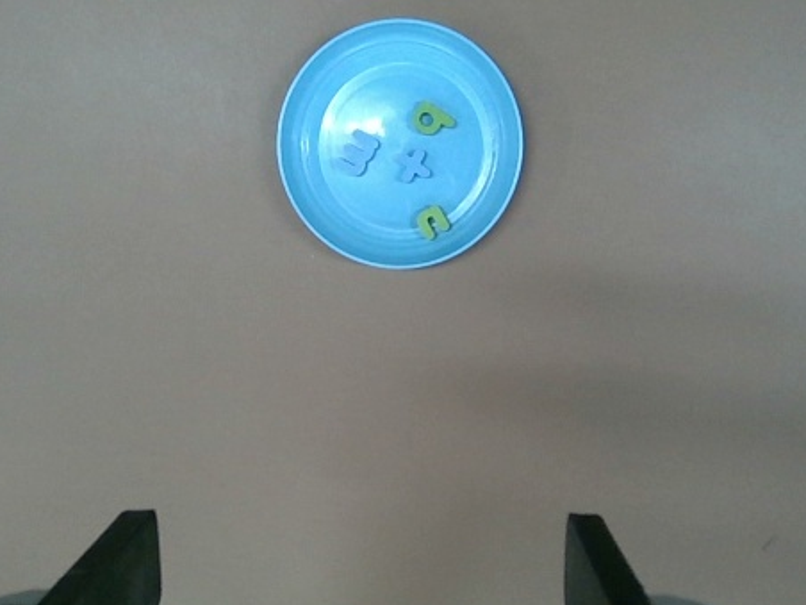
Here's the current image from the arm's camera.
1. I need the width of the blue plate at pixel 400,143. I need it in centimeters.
The true width of the blue plate at pixel 400,143 is 20 cm.
